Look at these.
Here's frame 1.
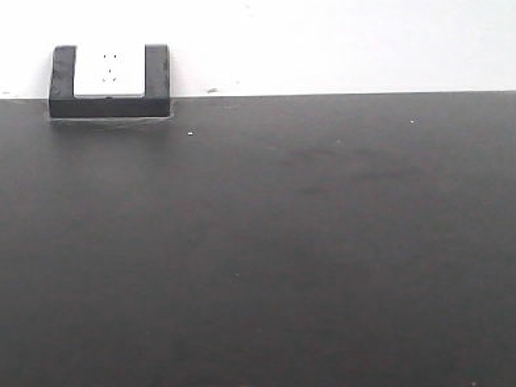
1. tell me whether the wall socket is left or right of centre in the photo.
Left.
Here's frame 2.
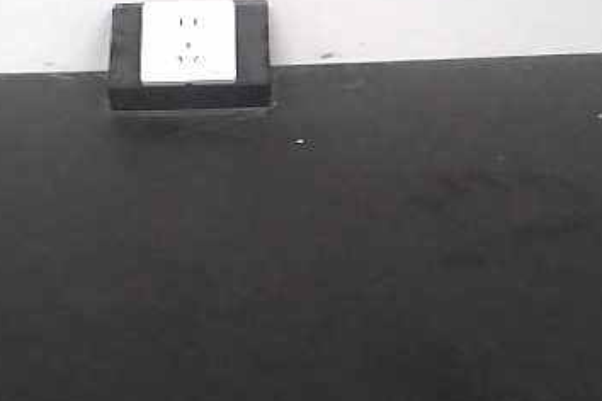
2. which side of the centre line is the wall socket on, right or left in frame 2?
Left.
